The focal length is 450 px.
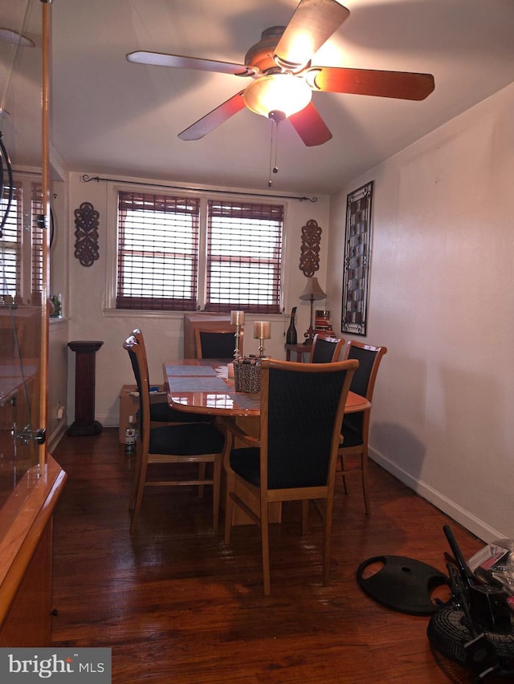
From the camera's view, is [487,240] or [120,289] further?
[120,289]

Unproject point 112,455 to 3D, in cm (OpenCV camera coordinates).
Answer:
(-116, 91, 360)

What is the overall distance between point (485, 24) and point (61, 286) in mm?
3708

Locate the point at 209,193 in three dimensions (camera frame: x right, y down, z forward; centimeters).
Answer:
(-48, -150, 452)

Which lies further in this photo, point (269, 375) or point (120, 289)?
point (120, 289)

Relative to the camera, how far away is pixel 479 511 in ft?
8.22

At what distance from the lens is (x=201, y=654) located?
5.18 ft

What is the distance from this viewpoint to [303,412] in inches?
73.0

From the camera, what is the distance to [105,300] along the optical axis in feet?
14.4

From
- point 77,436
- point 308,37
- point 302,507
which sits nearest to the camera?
point 308,37

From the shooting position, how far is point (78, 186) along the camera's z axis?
422 cm

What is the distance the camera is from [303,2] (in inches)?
55.1

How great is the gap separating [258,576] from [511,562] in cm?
107

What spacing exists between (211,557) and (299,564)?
1.41 ft

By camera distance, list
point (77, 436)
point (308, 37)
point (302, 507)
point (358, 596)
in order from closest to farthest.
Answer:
point (308, 37)
point (358, 596)
point (302, 507)
point (77, 436)

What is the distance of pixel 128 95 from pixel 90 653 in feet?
8.95

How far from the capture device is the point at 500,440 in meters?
2.37

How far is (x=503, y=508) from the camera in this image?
91.8 inches

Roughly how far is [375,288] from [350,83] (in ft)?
6.80

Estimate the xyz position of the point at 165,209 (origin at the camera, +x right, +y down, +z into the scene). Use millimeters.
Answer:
(-914, -1318, 4465)

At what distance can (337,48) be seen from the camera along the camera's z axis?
2076mm

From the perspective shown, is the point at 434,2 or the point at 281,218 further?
the point at 281,218

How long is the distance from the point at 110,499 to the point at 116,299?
2222 mm
